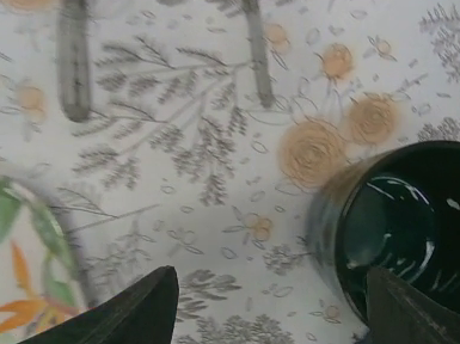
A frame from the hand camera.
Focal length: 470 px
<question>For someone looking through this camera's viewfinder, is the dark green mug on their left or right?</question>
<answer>right</answer>
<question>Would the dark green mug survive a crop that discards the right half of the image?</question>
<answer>no</answer>
